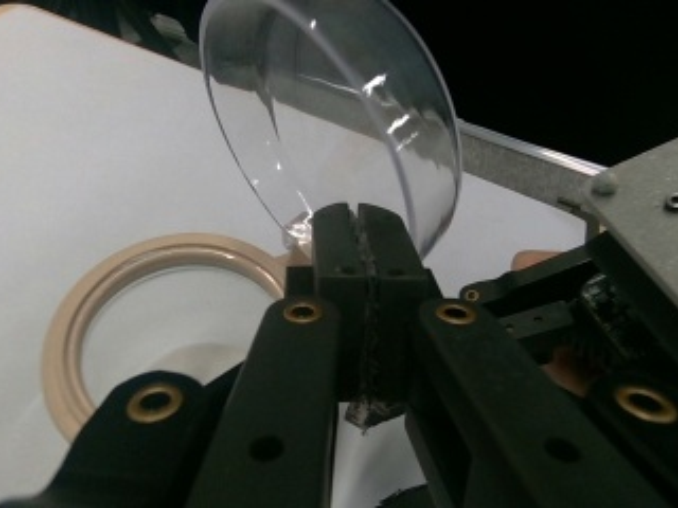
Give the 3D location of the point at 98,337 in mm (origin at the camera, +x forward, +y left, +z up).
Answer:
(228, 122, -42)

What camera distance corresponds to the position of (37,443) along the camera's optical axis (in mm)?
195

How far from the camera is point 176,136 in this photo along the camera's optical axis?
0.327 metres

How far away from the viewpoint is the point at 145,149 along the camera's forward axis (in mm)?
314

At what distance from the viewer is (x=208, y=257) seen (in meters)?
0.158

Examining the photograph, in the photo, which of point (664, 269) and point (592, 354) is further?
point (592, 354)

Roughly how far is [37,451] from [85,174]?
173mm

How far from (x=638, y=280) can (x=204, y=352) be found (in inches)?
7.42

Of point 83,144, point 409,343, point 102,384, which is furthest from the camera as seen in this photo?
point 83,144

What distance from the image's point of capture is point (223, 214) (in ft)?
0.950

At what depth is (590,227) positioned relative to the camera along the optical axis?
338 millimetres

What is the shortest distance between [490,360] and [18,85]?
1.317 ft

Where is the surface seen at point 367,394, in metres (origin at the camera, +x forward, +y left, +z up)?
(0.090, -0.005, -0.027)

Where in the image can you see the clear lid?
[340,117]

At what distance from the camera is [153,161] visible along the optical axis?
1.011 ft

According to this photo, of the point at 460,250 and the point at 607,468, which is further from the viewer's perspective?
the point at 460,250

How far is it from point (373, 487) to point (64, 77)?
36.3 cm

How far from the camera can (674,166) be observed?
11.7 centimetres
